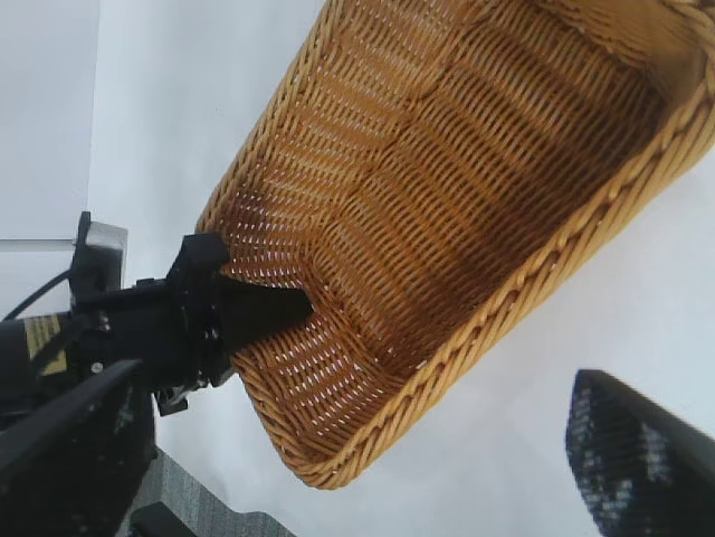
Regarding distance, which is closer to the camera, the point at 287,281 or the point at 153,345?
the point at 153,345

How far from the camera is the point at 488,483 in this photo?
33.3 cm

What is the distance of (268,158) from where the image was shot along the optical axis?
341 millimetres

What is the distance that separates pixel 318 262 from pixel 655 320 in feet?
0.721

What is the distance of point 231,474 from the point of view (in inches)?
20.11

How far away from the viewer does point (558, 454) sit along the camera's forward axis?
11.95 inches

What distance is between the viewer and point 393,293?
36.9 cm

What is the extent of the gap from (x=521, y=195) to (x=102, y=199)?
0.523 meters

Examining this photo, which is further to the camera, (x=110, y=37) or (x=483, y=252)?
(x=110, y=37)

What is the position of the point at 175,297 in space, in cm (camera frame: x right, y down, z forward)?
(-10.4, 1.8, 30.8)

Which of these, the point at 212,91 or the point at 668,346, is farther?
the point at 212,91

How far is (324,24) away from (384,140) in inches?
3.37

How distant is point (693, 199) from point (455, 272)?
0.425 feet

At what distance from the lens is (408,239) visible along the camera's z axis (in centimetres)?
36.2

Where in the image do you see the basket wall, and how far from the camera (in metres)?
(447,224), 0.342 metres

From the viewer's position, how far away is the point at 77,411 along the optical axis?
0.091m

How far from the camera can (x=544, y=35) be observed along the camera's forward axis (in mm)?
301

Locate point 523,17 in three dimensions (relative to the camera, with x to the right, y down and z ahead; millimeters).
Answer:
(86, -135, 309)
